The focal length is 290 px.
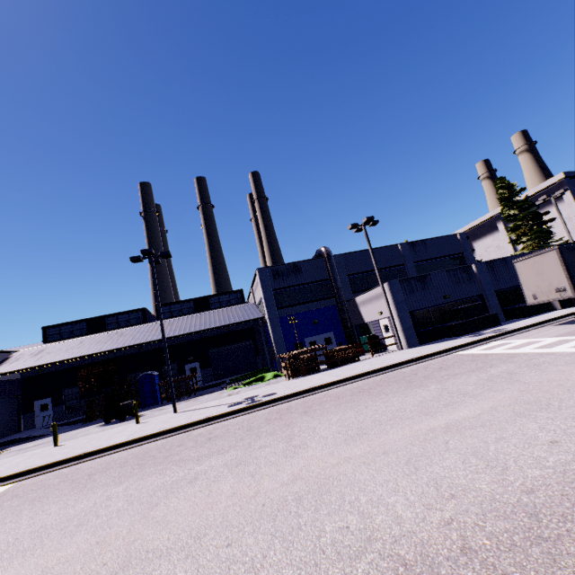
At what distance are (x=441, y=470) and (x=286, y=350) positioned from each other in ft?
72.8

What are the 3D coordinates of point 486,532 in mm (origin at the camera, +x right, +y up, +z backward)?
(2302, -2832, -3326)

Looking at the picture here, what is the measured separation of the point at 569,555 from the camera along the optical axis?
2.81 m

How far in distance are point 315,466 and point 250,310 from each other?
84.7 feet

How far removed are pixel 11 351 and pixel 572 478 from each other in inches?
1533

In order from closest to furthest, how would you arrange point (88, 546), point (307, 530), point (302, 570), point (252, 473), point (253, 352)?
point (302, 570), point (307, 530), point (88, 546), point (252, 473), point (253, 352)

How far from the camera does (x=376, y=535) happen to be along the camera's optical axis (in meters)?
3.70

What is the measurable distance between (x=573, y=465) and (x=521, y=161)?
2501 inches

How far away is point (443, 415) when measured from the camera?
7172mm

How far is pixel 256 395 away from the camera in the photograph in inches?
626

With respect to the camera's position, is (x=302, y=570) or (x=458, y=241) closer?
(x=302, y=570)

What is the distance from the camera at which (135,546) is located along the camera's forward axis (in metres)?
4.76

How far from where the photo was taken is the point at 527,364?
9930 millimetres

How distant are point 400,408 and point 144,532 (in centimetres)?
687

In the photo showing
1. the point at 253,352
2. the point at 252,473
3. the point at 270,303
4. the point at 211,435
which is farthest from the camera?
the point at 253,352

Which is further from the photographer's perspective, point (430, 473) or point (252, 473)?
point (252, 473)

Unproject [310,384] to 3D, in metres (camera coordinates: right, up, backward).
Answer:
(1.20, -5.12, -15.09)

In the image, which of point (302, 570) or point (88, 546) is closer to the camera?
point (302, 570)

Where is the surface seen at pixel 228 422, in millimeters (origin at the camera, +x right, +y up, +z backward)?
(-2496, -5736, -12195)

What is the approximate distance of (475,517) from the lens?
3.60 m

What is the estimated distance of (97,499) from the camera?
283 inches

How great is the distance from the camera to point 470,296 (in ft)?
74.2

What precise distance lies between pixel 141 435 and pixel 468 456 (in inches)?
497
